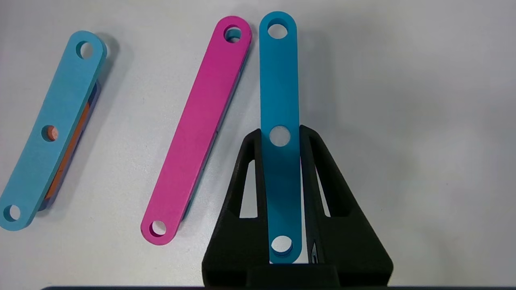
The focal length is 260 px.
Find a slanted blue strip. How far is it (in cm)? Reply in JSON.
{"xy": [75, 75], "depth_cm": 14.0}
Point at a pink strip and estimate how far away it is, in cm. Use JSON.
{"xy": [224, 56], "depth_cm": 13.6}
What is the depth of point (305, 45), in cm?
14.6
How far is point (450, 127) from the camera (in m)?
0.146
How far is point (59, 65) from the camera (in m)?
0.140
